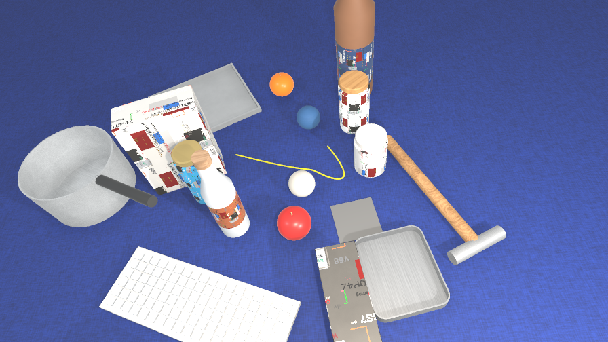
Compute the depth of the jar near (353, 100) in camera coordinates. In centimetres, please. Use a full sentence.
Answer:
The range from the camera to the jar near (353, 100) is 84.4 centimeters.
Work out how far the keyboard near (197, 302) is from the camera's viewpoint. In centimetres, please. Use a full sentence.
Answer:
The keyboard near (197, 302) lies at roughly 72.0 centimeters from the camera.
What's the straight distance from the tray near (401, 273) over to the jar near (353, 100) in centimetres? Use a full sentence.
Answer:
Going straight from the tray near (401, 273) to the jar near (353, 100) covers 36.5 centimeters.
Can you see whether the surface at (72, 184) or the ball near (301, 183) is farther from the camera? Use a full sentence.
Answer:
Of the two, the surface at (72, 184) and the ball near (301, 183), the farther is the surface at (72, 184).
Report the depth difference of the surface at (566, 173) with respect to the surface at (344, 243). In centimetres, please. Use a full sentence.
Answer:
The depth gap between the surface at (344, 243) and the farther surface at (566, 173) is 11.5 centimeters.
